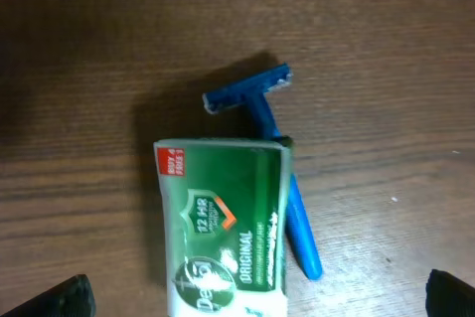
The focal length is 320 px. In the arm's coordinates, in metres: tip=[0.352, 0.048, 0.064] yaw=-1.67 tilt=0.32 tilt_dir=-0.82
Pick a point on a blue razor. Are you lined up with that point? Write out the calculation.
Blue razor: at (244, 91)
Where the gripper would land: (227, 241)
Gap right in the picture ≈ 0.012 m
Gap up in the picture ≈ 0.061 m
Picture right, in the arm's axes = (cos(yaw), sin(yaw)) = (cos(-1.67), sin(-1.67)) = (-0.099, -0.995)
Picture up, in the arm's axes = (-sin(yaw), cos(yaw)) = (0.995, -0.099)
Move = gap right · picture right + gap up · picture up = 0.012 · (-0.099, -0.995) + 0.061 · (0.995, -0.099) = (0.060, -0.018) m
Target = tip + move = (0.352, 0.048) + (0.060, -0.018) = (0.412, 0.030) m
Distance to move = √(0.060² + (-0.018)²) = 0.063 m
Lined up (within 0.02 m)? 0.063 ≥ 0.02, so no
